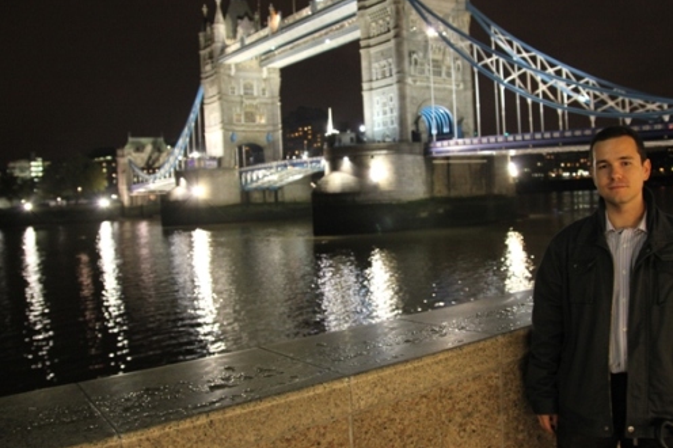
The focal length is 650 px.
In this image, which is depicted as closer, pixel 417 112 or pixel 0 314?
pixel 0 314

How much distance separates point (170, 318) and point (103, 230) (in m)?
33.7

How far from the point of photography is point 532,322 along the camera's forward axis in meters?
1.99

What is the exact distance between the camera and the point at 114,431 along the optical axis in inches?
57.0

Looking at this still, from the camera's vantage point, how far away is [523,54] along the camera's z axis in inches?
1284

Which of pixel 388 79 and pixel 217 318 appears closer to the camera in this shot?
pixel 217 318

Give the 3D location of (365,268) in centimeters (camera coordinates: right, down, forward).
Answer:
(79, 117, 1728)

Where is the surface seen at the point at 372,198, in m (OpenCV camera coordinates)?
(1.59, -1.11, 28.29)

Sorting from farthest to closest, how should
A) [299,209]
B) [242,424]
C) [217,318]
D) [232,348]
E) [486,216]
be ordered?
1. [299,209]
2. [486,216]
3. [217,318]
4. [232,348]
5. [242,424]

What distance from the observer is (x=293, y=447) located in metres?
1.65

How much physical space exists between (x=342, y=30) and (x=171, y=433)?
39.3 m

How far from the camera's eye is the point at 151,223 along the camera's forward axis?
50247mm

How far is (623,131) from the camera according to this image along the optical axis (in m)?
1.91

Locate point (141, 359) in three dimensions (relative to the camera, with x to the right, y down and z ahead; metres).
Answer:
(-2.83, 1.97, 9.73)

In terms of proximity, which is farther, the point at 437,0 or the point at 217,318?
the point at 437,0

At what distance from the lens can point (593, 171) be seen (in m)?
1.90

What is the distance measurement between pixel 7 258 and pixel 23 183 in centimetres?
5867

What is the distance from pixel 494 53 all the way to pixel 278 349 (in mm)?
31381

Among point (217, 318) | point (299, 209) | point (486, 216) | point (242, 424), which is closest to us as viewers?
point (242, 424)

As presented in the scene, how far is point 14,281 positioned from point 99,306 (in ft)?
20.6

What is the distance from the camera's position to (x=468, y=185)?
3047cm

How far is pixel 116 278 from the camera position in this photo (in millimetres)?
18355

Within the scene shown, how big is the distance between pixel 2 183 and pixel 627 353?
82975mm
